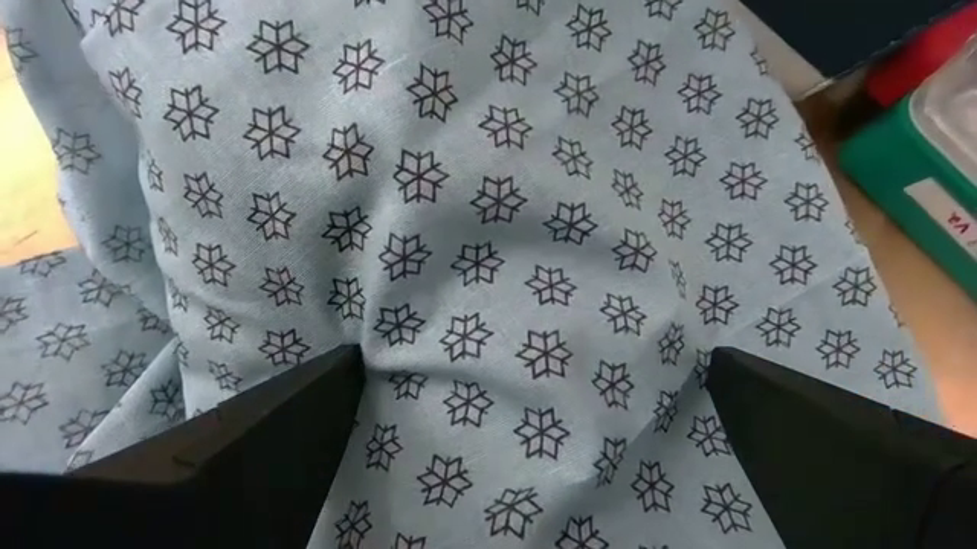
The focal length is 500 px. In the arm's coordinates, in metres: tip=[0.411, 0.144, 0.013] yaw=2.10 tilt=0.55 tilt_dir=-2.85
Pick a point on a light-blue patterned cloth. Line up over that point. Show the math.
Light-blue patterned cloth: at (489, 261)
Where the gripper would land: (538, 365)
Error right in the image ~ -0.012 m
Error up in the image ~ 0.022 m
Image right, in the arm's axes = (cos(yaw), sin(yaw)) = (cos(2.10), sin(2.10)) = (-0.505, 0.863)
Image up, in the arm's axes = (-sin(yaw), cos(yaw)) = (-0.863, -0.505)
Move = error right * image right + error up * image up = -0.012 * (-0.505, 0.863) + 0.022 * (-0.863, -0.505) = (-0.013, -0.021) m
Goal = tip + move = (0.411, 0.144) + (-0.013, -0.021) = (0.398, 0.123) m
Distance to move = sqrt((-0.013)**2 + (-0.021)**2) = 0.025 m
Lined up before the move (within 0.02 m)? 0.025 >= 0.02, so no
